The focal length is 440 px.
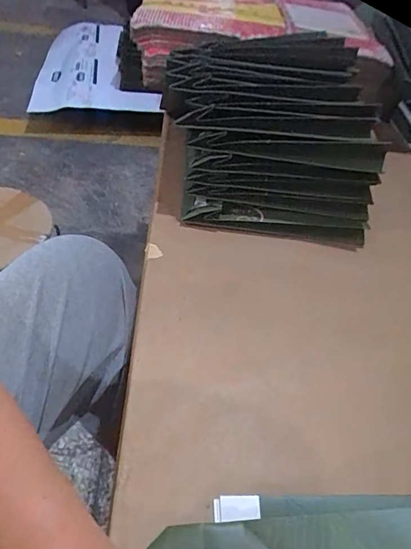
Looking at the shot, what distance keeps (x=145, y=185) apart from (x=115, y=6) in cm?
102.8

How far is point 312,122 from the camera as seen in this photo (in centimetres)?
58.1

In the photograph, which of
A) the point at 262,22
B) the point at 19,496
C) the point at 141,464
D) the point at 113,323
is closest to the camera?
the point at 19,496

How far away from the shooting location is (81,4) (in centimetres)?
236.6

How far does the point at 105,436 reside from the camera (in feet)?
2.012

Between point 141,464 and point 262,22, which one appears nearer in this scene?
point 141,464

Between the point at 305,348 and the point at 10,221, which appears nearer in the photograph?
the point at 305,348

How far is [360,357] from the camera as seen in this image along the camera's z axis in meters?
0.486

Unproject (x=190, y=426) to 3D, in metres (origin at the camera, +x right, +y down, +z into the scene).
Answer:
(-0.014, 0.143, 0.410)

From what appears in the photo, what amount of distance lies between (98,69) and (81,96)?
169 mm

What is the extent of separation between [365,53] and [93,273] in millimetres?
684

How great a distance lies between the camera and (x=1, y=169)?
1695mm

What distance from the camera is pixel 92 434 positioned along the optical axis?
0.612 m

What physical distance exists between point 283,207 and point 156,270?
20.1cm

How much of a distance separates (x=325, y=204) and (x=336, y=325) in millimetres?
188

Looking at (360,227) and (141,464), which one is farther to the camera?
(360,227)

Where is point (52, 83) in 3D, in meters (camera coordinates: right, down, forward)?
(-0.685, -0.857, 1.954)

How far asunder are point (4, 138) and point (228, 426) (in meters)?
1.713

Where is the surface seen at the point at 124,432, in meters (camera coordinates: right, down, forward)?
(-0.073, 0.142, 0.393)

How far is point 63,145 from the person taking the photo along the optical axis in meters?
1.791

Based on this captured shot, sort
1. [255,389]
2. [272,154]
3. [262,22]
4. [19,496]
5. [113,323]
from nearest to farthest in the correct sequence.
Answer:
[19,496], [255,389], [113,323], [272,154], [262,22]

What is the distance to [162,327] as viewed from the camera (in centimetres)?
48.4

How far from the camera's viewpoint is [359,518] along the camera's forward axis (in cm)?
33.8
